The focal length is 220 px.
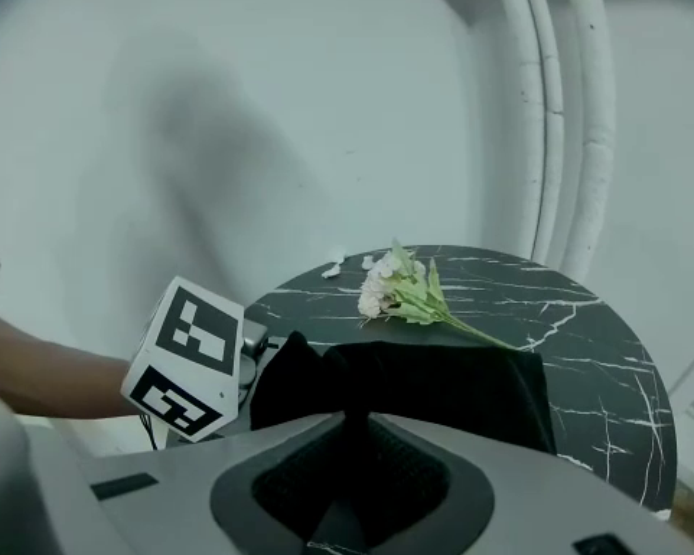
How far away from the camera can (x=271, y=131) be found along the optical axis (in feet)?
1.593

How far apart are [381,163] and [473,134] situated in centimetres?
47.1

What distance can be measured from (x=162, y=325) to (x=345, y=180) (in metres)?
0.591

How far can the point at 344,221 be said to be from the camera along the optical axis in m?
0.636

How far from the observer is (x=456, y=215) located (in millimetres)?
822

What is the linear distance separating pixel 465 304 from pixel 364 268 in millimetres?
275

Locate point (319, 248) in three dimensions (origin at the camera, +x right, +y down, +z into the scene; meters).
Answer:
(-0.079, -0.084, 0.630)

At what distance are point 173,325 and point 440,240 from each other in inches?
34.27

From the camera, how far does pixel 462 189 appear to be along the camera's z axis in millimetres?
793

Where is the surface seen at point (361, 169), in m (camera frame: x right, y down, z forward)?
(0.039, -0.313, 0.611)

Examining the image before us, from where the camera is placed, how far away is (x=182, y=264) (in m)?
0.480

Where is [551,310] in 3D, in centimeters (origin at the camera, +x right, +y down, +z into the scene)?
(35.1, 4.5, 28.5)

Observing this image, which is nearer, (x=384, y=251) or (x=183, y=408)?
(x=183, y=408)

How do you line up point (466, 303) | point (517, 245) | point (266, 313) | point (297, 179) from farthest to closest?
point (517, 245), point (297, 179), point (266, 313), point (466, 303)

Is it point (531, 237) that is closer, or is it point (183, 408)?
point (183, 408)

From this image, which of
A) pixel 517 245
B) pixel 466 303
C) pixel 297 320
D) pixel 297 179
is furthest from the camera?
pixel 517 245

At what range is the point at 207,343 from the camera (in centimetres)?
12.2

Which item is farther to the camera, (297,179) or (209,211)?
(297,179)

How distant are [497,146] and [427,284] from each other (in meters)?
0.781

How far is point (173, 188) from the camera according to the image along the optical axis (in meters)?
0.426

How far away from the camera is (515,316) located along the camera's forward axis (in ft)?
0.974

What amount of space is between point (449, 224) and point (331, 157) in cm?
52.2

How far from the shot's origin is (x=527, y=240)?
1.897 ft
